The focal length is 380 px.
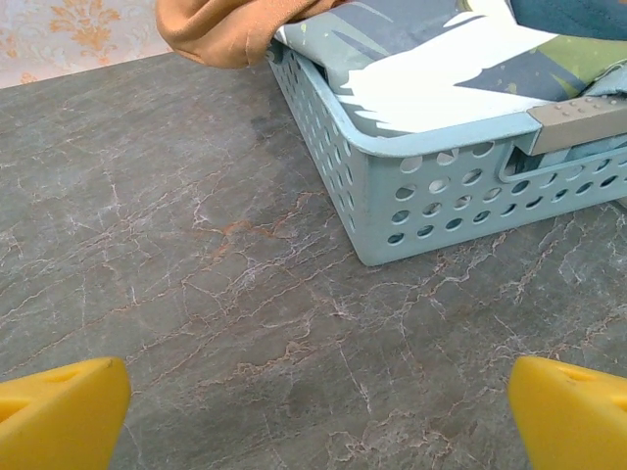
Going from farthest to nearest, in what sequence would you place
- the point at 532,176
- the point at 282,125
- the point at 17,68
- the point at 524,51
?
the point at 17,68 > the point at 282,125 > the point at 532,176 > the point at 524,51

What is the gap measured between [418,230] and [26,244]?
0.22 meters

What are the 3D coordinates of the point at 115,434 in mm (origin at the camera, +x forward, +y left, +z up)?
(88, 47, -47)

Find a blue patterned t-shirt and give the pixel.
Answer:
[421,69]

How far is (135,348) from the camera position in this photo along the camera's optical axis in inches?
6.91

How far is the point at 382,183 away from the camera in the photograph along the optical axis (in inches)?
5.78

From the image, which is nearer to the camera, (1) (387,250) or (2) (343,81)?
(2) (343,81)

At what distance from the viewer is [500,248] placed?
200 millimetres

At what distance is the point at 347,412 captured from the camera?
152 mm

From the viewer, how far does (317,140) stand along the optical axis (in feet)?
0.69

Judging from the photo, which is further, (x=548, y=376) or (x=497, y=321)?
(x=497, y=321)

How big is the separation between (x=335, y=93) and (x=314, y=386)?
0.12 m

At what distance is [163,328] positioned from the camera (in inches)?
7.13

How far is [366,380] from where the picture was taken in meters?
0.16

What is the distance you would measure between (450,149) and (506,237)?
0.10 metres

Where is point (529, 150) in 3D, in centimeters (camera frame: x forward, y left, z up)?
(14.1, -7.8, 3.0)

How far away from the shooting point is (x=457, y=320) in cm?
17.5

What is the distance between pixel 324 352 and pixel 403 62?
124mm
